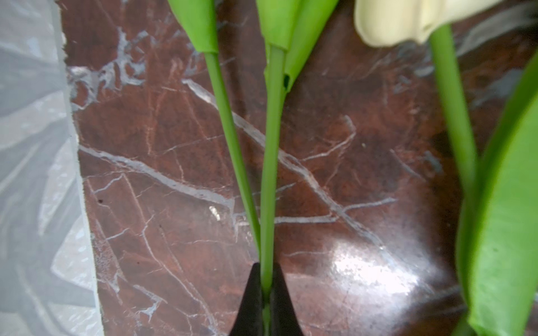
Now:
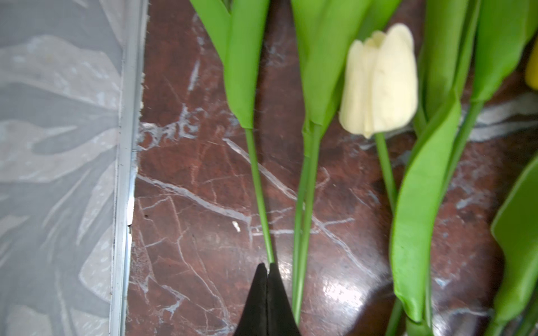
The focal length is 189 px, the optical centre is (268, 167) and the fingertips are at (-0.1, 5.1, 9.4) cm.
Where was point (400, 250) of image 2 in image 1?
[490, 254]
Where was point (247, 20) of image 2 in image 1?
out of view
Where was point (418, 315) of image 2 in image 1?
out of view
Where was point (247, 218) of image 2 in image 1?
[229, 201]
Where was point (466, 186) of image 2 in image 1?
out of view
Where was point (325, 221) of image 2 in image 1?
[347, 204]
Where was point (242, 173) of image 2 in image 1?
[215, 134]
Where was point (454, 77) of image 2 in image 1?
out of view
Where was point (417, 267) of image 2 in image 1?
[521, 284]
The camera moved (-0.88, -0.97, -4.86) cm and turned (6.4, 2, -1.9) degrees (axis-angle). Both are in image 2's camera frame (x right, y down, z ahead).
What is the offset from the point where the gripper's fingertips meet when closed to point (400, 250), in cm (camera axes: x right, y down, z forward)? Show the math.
In image 1: (490, 254)
Lens distortion: small
Corrected for the turn = (490, 254) rotated by (-6.4, -2, 1.9) degrees = (484, 284)
Shift in x = 484 - 400 = 84 px
Pixels from centre = 484 - 268 = 216 px
Depth = (focal length * move right - pixels from centre * move ahead) / shift = (189 * (-0.88) - 216 * (-4.86)) / 84 = (-166.32 - (-1049.76)) / 84 = 883.44 / 84 = 10.5 cm
Right of the camera ~ 7.4 cm
Down from the camera ~ 4.3 cm
Offset = (right, down, depth) - fingertips = (7.4, 4.3, 10.5) - (-0.1, 5.1, 9.4) = (7.5, -0.8, 1.1) cm
Would the fingertips close on that exact spot? no
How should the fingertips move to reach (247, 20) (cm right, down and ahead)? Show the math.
In image 1: out of view, so can't triangulate
Estimated depth ~ 10.6 cm
Right of the camera ~ -1.2 cm
Down from the camera ~ -7.8 cm
Offset = (right, down, depth) - fingertips = (-1.2, -7.8, 10.6) - (-0.1, 5.1, 9.4) = (-1.1, -12.9, 1.2) cm
Would the fingertips close on that exact spot? no
